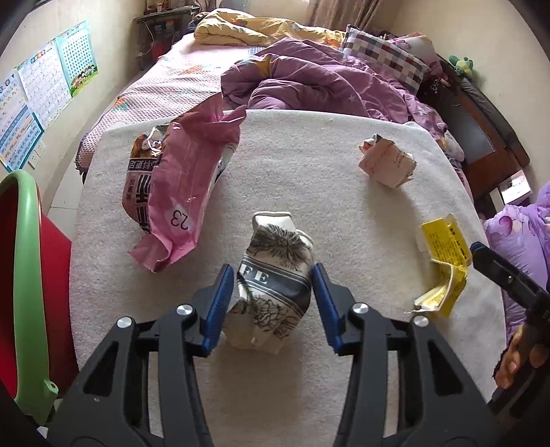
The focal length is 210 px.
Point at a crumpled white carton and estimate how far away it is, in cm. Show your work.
Location: (274, 285)
Endpoints: (236, 273), (311, 293)
Apparent span = sqrt((311 - 236)^2 + (293 - 273)^2) = 78 px
Real span: about 4.1 cm
Depth = focal length * real span / apparent span = 210 * 4.1 / 78 = 11.0 cm
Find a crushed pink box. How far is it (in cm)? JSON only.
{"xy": [387, 162], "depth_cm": 20.0}
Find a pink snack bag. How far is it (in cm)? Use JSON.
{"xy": [182, 192], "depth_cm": 12.1}
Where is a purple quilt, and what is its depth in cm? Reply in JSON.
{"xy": [310, 82], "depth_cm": 61.2}
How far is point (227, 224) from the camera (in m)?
0.16
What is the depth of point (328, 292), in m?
0.09
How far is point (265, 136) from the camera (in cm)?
21.0
